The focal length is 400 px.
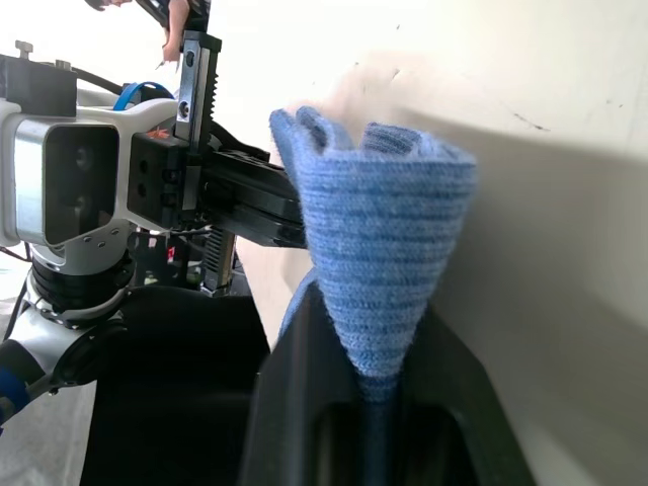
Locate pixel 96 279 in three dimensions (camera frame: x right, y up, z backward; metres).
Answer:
(-0.170, -0.028, -0.297)

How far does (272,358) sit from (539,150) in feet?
0.259

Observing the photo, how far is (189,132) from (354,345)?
12.9 centimetres

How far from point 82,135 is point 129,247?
0.193 m

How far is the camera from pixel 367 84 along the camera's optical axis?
183 mm

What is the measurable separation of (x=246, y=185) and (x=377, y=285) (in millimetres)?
114

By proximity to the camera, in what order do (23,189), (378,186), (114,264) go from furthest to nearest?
(114,264) > (23,189) > (378,186)

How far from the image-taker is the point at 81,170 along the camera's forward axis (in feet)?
0.466

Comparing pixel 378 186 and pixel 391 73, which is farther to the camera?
pixel 391 73

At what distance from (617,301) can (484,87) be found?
68 millimetres

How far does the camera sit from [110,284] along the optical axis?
0.308 meters

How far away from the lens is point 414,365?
0.061 m

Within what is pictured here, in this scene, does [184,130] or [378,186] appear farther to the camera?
[184,130]

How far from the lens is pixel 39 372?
29.8cm

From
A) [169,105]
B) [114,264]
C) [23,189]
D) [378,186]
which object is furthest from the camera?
[114,264]

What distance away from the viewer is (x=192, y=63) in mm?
157

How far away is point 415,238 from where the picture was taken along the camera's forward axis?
0.197 feet

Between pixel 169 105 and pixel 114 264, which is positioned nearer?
pixel 169 105

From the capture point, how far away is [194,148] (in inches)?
6.31

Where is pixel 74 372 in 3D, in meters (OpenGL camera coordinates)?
(-0.195, -0.101, -0.310)

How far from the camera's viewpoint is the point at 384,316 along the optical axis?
61 mm

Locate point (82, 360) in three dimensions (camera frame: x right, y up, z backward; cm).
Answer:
(-19.0, -9.3, -31.1)

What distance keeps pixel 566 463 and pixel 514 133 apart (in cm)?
7.8
